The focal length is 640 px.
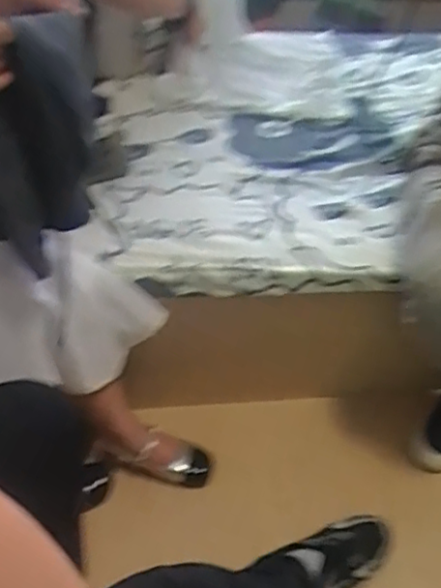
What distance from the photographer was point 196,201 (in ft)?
4.17

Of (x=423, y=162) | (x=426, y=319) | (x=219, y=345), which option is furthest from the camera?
(x=219, y=345)

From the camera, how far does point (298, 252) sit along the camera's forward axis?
1145mm

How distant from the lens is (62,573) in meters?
0.40

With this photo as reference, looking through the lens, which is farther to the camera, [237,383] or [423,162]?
[237,383]

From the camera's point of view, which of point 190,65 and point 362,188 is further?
point 190,65

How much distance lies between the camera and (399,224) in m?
1.17

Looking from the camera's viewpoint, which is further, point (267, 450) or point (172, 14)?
point (172, 14)

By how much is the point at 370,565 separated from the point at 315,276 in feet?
1.60

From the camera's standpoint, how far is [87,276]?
3.532 feet

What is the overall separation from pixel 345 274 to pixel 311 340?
272 millimetres

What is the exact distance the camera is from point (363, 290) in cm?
113.7

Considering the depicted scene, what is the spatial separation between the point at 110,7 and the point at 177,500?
1.09m

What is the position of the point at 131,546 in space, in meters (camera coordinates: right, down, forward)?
(-0.161, 0.455, 1.135)

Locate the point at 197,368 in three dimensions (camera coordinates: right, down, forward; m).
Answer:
(-0.056, 0.186, 1.579)

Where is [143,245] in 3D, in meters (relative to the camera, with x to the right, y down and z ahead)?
(-0.137, -0.087, 1.150)

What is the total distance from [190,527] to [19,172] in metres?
0.71

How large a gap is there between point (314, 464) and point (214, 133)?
745 mm

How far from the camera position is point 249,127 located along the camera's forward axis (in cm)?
148.3

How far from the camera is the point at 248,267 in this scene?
1.10m

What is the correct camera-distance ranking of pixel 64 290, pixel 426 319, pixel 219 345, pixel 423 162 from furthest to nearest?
1. pixel 219 345
2. pixel 423 162
3. pixel 426 319
4. pixel 64 290

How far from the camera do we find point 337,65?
5.477ft

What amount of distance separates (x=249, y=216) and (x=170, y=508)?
0.56m
